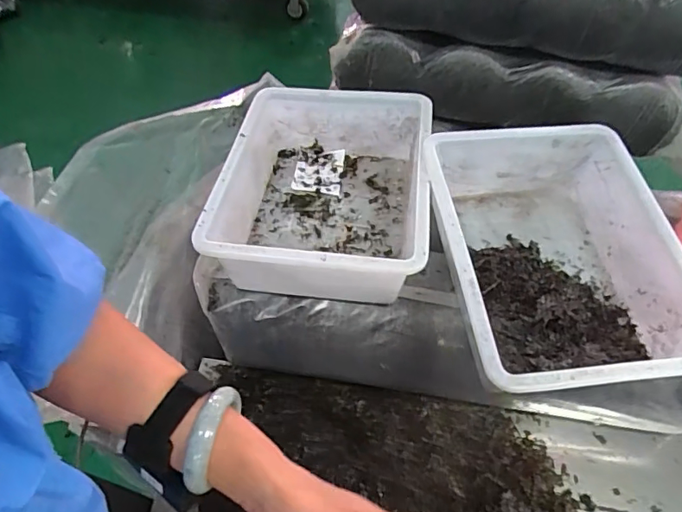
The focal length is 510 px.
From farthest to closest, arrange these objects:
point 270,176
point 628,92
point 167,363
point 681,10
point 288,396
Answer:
1. point 628,92
2. point 681,10
3. point 270,176
4. point 288,396
5. point 167,363

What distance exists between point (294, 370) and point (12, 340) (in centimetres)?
48.3

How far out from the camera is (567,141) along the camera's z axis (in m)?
0.74

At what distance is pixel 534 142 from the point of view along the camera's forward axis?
740 mm

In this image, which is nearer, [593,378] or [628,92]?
[593,378]

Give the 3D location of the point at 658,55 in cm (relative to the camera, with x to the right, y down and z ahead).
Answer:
(69.8, -44.0, 112.5)

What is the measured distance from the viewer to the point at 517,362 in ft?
1.84

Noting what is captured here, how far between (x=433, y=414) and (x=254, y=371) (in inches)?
11.11

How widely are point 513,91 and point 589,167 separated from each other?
53.7 centimetres

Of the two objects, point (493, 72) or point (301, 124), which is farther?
point (493, 72)

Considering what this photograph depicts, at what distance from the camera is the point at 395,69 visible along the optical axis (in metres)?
1.25

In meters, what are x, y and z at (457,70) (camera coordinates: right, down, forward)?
(0.281, -0.447, 1.231)

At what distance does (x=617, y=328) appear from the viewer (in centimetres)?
67.1

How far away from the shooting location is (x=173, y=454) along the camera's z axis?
0.35 m

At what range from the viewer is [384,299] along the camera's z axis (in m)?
0.67

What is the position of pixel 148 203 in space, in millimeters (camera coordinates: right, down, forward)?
(-381, -103, 1009)

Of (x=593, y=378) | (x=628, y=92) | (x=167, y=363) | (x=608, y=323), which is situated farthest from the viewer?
(x=628, y=92)

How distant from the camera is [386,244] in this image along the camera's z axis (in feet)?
2.46

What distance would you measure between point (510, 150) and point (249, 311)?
1.451 feet

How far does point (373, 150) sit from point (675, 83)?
0.73m

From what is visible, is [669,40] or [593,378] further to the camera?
[669,40]

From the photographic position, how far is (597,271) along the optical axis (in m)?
0.73

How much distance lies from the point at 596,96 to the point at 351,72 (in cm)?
58.2
